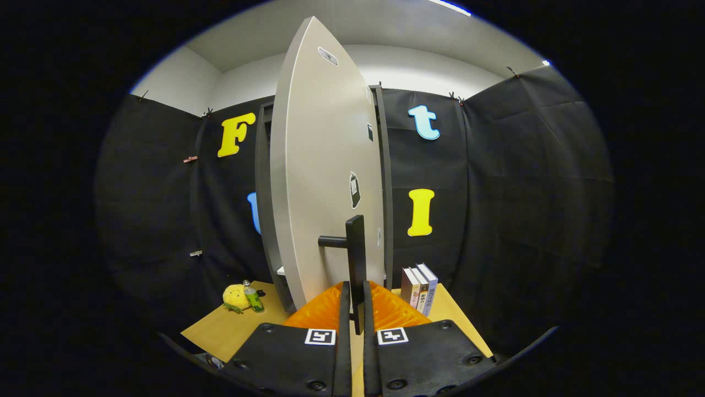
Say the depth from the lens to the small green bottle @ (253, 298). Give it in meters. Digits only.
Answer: 0.556
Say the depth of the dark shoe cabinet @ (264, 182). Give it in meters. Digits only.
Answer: 0.459
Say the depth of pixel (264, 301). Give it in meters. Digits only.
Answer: 0.681
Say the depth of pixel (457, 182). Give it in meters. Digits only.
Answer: 0.924
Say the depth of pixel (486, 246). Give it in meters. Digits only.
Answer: 0.799
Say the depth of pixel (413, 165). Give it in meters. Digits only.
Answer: 0.913
